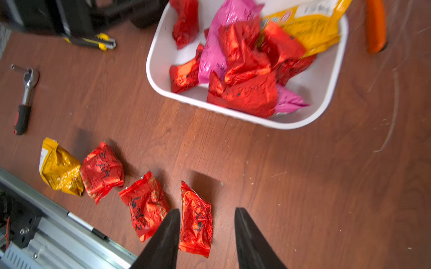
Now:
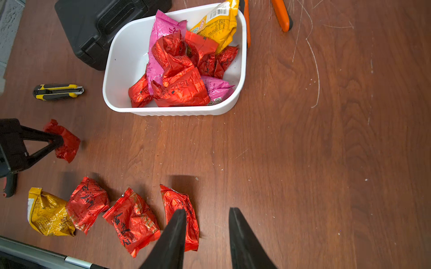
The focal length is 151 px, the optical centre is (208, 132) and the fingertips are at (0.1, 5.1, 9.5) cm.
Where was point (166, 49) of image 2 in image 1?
[242, 39]
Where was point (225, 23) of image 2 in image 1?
[324, 26]
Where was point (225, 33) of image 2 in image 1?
[320, 40]
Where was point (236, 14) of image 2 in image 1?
[339, 18]
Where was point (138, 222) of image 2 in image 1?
[153, 210]
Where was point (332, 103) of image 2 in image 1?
[399, 155]
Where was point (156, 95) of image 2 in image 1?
[214, 90]
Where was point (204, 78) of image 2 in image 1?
[277, 87]
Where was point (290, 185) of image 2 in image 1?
[322, 225]
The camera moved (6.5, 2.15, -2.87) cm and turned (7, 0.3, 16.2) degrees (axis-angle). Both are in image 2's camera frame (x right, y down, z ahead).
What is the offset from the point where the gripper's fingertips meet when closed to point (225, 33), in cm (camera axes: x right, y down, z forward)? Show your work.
In image 1: (320, 40)
Lens distortion: small
Corrected for the turn = (320, 40) rotated by (-7, -0.3, -16.2) degrees = (285, 39)
Parallax in x = 285 − 225 = 60 px
Pixels from centre = 285 − 208 = 77 px
Depth = (focal length × move right − pixels from centre × move ahead) ÷ parallax = (151 × 6.5 − 77 × (-2.87)) ÷ 60 = (981.5 − (-220.99)) ÷ 60 = 1202.49 ÷ 60 = 20.0 cm
Right of the camera ≈ 2.2 cm
Down from the camera ≈ -12.2 cm
Offset = (right, down, depth) − fingertips = (2.2, -12.2, 20.0) − (0.1, 5.1, 9.5) = (2.1, -17.3, 10.5) cm
If I closed now, would that point be between the fingertips? no
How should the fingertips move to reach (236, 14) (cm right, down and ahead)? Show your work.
In image 1: (339, 18)
Lens distortion: small
Corrected for the turn = (339, 18) rotated by (-7, -0.3, -16.2) degrees = (295, 17)
Parallax in x = 295 − 236 = 59 px
Pixels from centre = 295 − 208 = 87 px
Depth = (focal length × move right − pixels from centre × move ahead) ÷ parallax = (151 × 6.5 − 87 × (-2.87)) ÷ 59 = (981.5 − (-249.69)) ÷ 59 = 1231.19 ÷ 59 = 20.9 cm
Right of the camera ≈ 3.9 cm
Down from the camera ≈ -15.3 cm
Offset = (right, down, depth) − fingertips = (3.9, -15.3, 20.9) − (0.1, 5.1, 9.5) = (3.8, -20.4, 11.4) cm
If I closed now, would that point be between the fingertips? no
